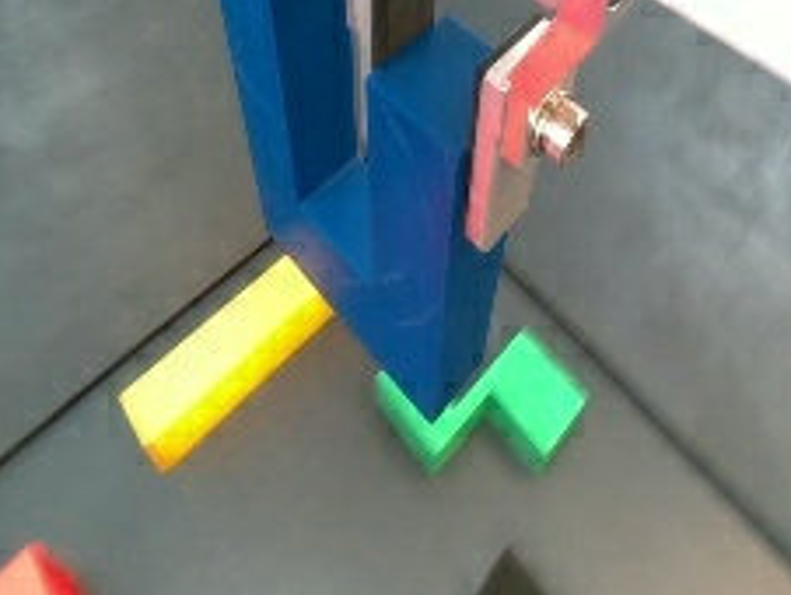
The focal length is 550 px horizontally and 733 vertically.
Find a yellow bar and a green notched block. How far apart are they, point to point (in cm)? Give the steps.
Yellow bar: at (208, 376), depth ≈ 37.8 cm
Green notched block: at (533, 400), depth ≈ 38.3 cm
Offset across the image ≈ 22.6 cm
Depth offset = 38.3 - 37.8 = 0.5 cm
Straight-line distance = √(offset across the image² + depth offset²) = √(22.6² + 0.5²) = 22.6 cm
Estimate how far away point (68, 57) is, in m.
0.386
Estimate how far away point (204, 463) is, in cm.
38.7
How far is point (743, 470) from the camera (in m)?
0.377
